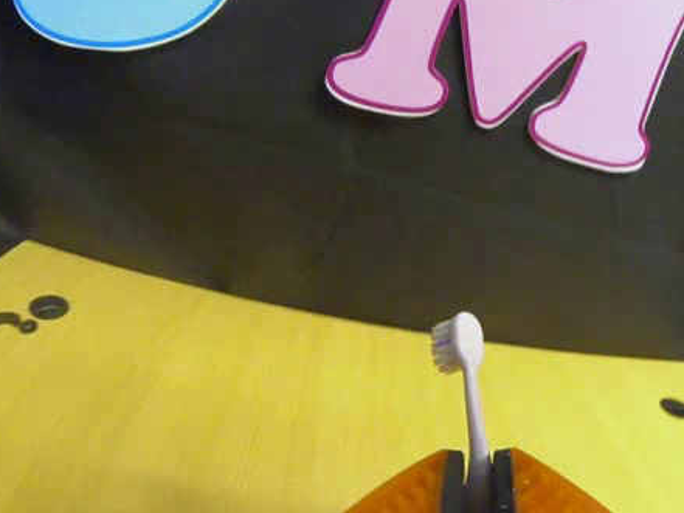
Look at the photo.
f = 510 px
Let me know whether the toothbrush at column 467, row 344 is farther from the camera than 0.3 metres. Write 1 for yes and 0 for no. Answer: 0
Camera-to-spot at pixel column 599, row 98 range? Tell me briefly. Answer: Approximately 0.432 metres.
What's the camera's distance to the spot at pixel column 441, row 309? Tell me briefly. Answer: About 0.605 metres from the camera.
Where along the depth axis is the spot at pixel column 433, row 214, counting from the camera? Tell me briefly. Answer: Its depth is about 0.532 metres.
what depth is the spot at pixel column 349, row 414 at
Tell me briefly. Answer: Somewhere near 0.485 metres.
What's the range from the camera to the spot at pixel column 321, row 160? Tell me briefly. Answer: That's 0.505 metres.
